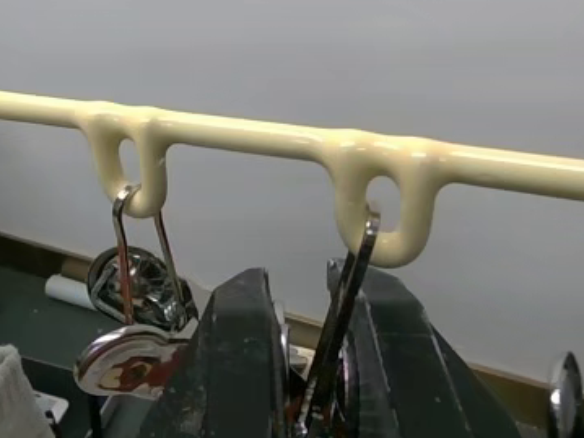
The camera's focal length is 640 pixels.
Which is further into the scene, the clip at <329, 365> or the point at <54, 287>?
The point at <54, 287>.
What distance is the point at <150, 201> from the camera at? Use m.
~0.11 m.
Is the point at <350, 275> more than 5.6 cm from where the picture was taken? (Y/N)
Y.
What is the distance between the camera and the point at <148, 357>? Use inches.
~5 in.
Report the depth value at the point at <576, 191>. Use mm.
~89 mm.
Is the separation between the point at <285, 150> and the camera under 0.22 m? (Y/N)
Y.
